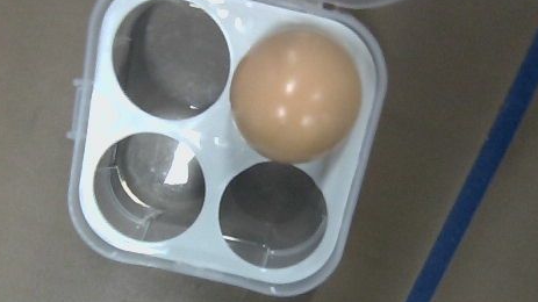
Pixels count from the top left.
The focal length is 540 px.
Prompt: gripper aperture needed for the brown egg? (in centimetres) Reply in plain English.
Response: Around 4.1 cm across.

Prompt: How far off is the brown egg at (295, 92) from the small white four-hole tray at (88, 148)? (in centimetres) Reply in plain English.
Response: 8.3 cm

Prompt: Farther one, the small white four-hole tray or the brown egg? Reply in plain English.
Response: The more distant is the small white four-hole tray.

